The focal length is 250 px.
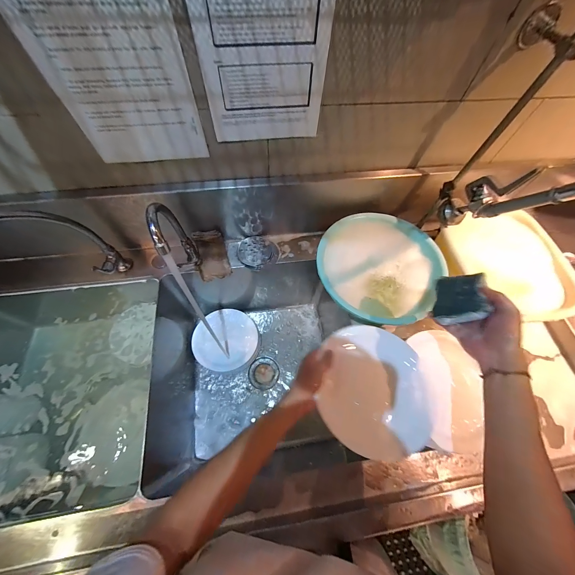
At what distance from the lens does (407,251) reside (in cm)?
66.6

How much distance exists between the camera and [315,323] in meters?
1.03

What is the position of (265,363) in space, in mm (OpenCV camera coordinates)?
(-85, 297, 961)

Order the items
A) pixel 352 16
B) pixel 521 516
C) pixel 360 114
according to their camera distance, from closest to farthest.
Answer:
pixel 521 516 → pixel 352 16 → pixel 360 114

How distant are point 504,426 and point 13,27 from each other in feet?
2.83

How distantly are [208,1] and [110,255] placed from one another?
577 millimetres

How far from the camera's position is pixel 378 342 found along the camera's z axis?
1.677 feet

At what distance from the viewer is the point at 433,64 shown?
0.45 meters

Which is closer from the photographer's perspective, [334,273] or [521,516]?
[521,516]

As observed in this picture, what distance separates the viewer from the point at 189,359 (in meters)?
0.91

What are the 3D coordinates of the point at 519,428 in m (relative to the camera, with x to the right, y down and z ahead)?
(0.304, 0.185, 0.322)

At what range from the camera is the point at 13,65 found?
378 millimetres

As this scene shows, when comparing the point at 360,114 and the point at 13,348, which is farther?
the point at 13,348

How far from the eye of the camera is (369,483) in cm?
51.1

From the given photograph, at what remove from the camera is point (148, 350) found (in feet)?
2.05

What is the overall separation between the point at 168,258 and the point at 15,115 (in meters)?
0.34

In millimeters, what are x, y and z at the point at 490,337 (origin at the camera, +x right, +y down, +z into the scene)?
(305, 75, 371)

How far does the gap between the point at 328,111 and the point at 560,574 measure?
0.72 meters

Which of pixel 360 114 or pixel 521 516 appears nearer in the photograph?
pixel 521 516

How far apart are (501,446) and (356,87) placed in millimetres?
627

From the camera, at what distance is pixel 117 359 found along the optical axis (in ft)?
2.04

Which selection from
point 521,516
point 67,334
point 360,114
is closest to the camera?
point 521,516

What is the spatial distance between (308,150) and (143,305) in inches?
23.67
